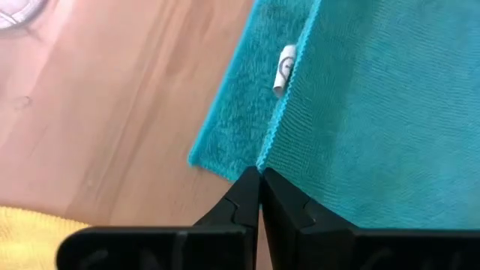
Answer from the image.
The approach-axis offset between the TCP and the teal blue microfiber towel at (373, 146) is 2.4 cm.
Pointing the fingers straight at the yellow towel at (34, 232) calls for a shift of 11.1 cm left and 2.8 cm down.
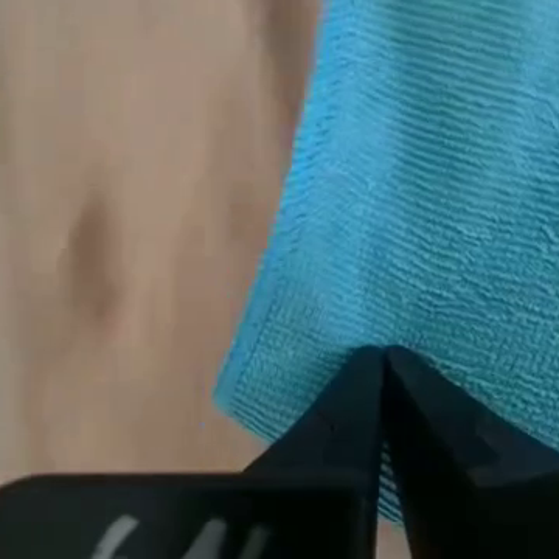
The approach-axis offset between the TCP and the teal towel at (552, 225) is 0.8 cm.
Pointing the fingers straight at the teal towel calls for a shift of 3.5 cm right and 2.9 cm up.
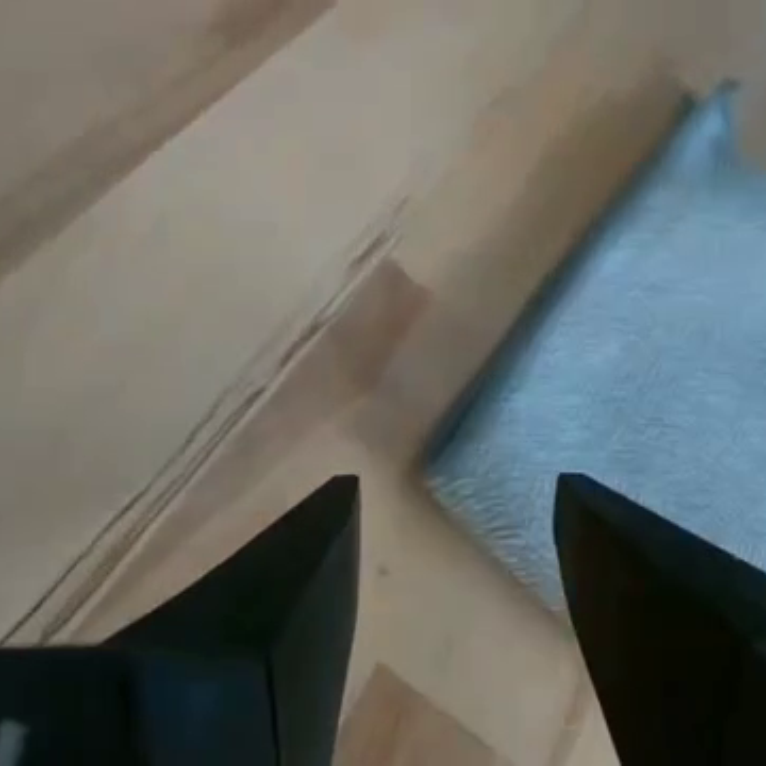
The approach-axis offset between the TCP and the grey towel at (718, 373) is 7.0 cm.
